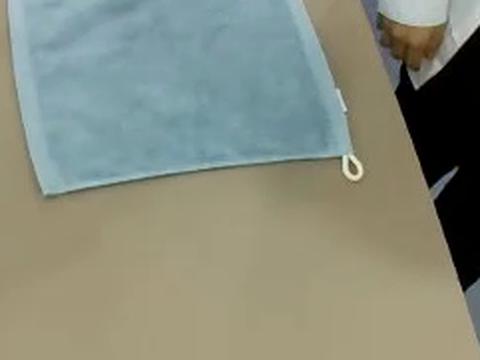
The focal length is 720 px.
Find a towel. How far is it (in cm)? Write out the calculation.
Position in the image: (166, 50)
Endpoints: (15, 67), (319, 43)
Apparent size = sqrt((319 - 15)^2 + (67 - 43)^2) = 305 px
Actual size ≈ 35.1 cm
Depth = focal length * actual size / apparent size = 720 * 35.1 / 305 = 82.9 cm
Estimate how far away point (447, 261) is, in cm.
76.7
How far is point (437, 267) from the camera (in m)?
0.76
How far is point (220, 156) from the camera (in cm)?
75.0
